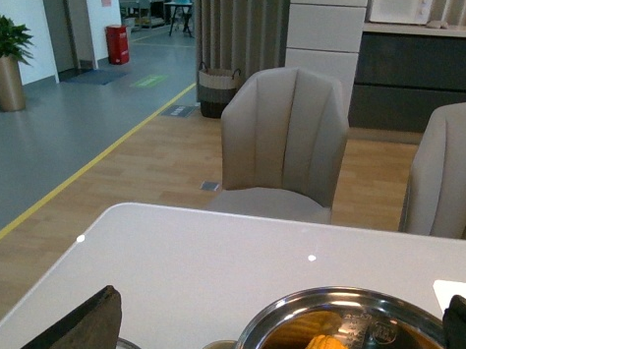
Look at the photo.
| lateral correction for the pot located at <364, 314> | Right. |
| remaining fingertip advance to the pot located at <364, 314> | 23.3 cm. |
